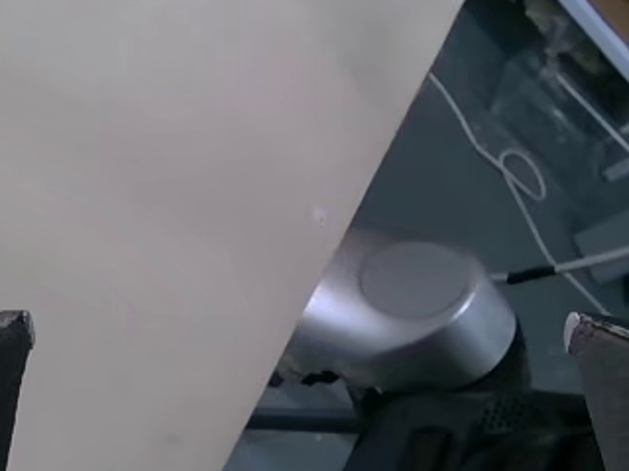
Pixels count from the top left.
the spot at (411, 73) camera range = 24.4 cm
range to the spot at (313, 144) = 20.3 cm
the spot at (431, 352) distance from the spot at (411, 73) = 18.2 cm
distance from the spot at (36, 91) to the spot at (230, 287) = 5.7 cm
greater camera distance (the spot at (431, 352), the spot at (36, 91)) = the spot at (431, 352)
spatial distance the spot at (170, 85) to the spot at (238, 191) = 3.0 cm
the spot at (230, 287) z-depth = 16.5 cm
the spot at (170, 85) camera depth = 18.0 cm
